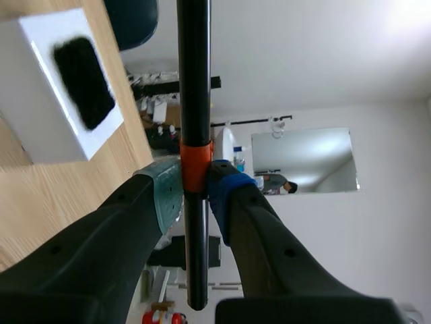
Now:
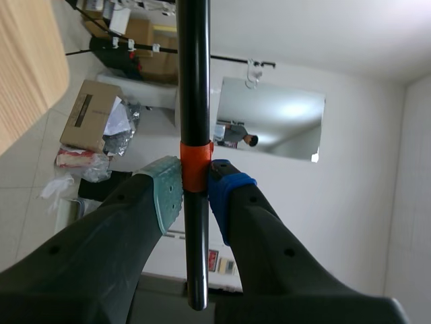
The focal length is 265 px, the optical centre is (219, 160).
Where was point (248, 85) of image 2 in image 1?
[275, 135]
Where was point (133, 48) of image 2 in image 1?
[174, 131]
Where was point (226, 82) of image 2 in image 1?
[254, 137]
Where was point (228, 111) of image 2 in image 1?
[263, 162]
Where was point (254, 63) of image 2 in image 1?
[274, 119]
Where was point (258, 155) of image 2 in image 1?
[299, 196]
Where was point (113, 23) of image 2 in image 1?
[155, 116]
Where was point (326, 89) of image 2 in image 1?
[347, 122]
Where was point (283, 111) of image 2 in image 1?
[313, 151]
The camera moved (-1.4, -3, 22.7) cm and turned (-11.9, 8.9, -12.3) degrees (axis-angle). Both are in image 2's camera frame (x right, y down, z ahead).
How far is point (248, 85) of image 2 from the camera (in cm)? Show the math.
In image 1: (275, 135)
Lens distortion: small
With the camera's turn undone = (275, 135) rotated by (11.9, -8.9, 12.3) degrees = (245, 88)
Parallax in x = 245 - 248 = -3 px, too small to triangulate
Estimated depth ≈ 230.8 cm
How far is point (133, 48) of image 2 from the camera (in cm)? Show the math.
In image 1: (174, 131)
Lens distortion: small
With the camera's turn undone = (174, 131) rotated by (11.9, -8.9, 12.3) degrees = (141, 57)
Parallax in y = 57 - 48 = 9 px, too small to triangulate
Estimated depth ≈ 153.2 cm
